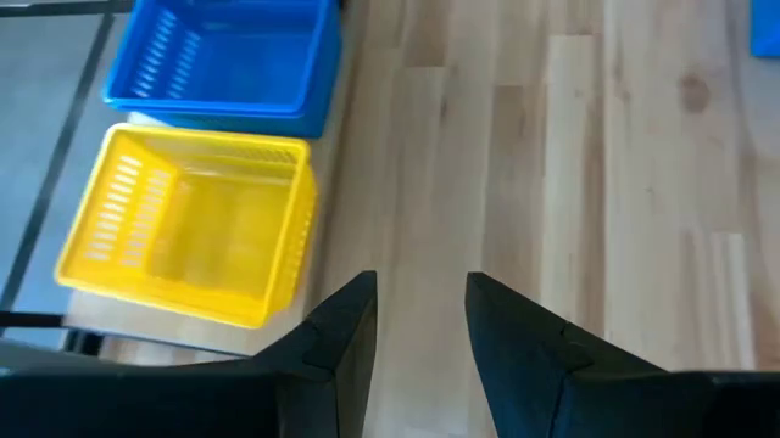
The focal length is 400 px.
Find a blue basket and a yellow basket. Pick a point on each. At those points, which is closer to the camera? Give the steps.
Blue basket: pixel (226, 67), depth ~ 34.6 cm
Yellow basket: pixel (185, 245), depth ~ 31.1 cm
Depths: 31.1 < 34.6
Closer to the camera: yellow basket
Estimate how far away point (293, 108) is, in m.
0.25
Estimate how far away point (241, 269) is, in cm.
29.8
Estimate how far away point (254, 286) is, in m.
0.29
